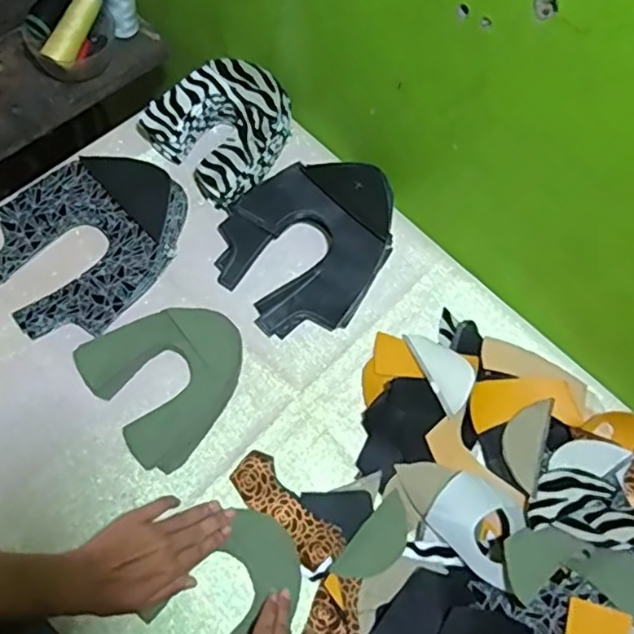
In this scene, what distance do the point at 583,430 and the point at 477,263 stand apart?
215mm

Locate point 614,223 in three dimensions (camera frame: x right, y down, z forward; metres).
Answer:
(0.266, -0.087, 0.584)

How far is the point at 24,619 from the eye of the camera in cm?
45.0

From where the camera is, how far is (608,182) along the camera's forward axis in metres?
0.561

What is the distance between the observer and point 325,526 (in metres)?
0.640

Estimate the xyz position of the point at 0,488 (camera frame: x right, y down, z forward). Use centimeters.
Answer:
(-32.0, 17.3, 59.3)

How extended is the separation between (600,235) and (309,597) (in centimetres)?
44.5

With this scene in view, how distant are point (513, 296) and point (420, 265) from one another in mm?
111

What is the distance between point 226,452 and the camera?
0.654 metres

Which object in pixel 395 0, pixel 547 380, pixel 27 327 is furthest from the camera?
pixel 547 380

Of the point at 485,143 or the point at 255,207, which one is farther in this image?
the point at 255,207

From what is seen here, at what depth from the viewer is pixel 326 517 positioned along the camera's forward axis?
2.113 feet

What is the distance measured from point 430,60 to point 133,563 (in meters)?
0.551

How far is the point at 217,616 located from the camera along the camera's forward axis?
23.64 inches

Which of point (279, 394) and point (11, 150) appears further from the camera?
point (11, 150)

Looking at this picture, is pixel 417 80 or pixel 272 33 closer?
pixel 417 80

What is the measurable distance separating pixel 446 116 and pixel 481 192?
0.094 m

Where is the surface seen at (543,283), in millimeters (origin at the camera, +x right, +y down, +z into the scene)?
(245, -40, 705)

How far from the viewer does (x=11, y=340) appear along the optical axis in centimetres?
65.2

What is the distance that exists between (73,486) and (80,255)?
0.257 m

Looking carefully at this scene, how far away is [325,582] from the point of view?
0.623m

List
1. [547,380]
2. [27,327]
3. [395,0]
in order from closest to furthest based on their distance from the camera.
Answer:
[395,0] < [27,327] < [547,380]

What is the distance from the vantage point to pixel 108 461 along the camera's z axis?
0.626 metres
